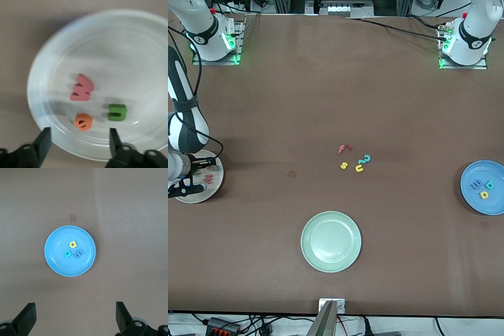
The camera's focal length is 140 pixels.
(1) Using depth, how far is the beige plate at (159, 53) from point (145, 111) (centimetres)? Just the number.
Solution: 7.9
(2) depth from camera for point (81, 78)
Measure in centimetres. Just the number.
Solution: 16.2
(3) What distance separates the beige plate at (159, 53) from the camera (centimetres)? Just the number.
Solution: 14.1
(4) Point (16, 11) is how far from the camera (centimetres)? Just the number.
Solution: 14.5
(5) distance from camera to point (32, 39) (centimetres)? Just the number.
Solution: 15.5
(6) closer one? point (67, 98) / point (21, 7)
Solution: point (21, 7)
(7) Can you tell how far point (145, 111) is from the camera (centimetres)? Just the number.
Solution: 17.7
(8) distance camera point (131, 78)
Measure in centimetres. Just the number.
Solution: 15.9
